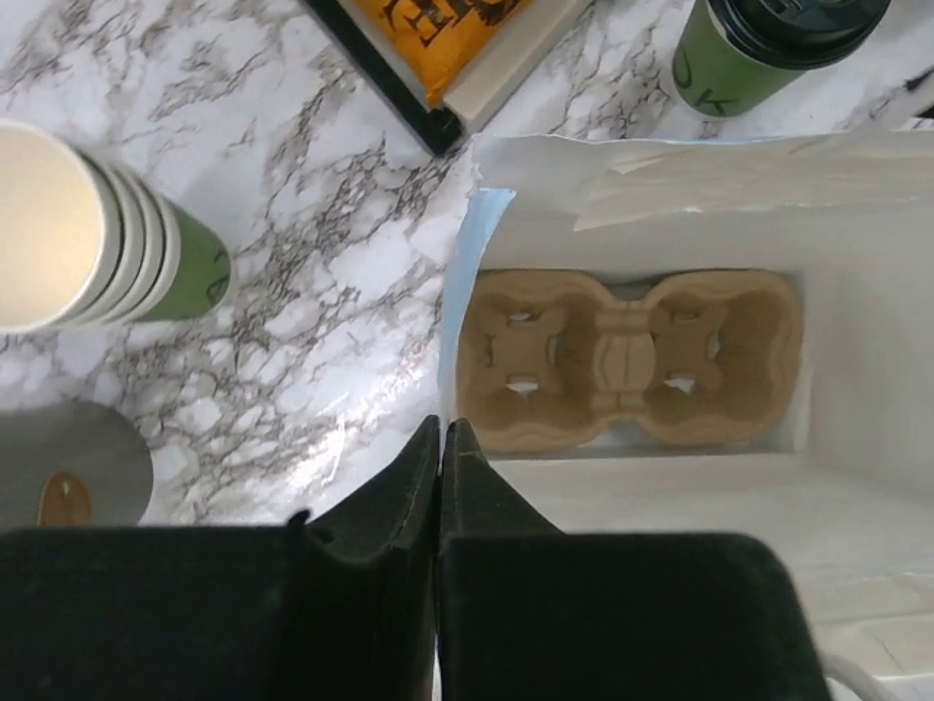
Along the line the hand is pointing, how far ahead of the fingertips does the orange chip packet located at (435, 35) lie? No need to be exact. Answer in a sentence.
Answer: Along where the gripper points, the separation between its tips and the orange chip packet located at (435, 35) is 28 cm.
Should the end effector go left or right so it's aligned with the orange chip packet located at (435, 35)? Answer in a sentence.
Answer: From the hand's current position, the orange chip packet located at (435, 35) is to the left.
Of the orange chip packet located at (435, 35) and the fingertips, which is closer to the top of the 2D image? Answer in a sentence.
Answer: The orange chip packet located at (435, 35) is closer to the top edge than the fingertips.
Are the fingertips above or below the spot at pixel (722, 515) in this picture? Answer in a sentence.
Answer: The fingertips appear above the spot at pixel (722, 515) in the picture.
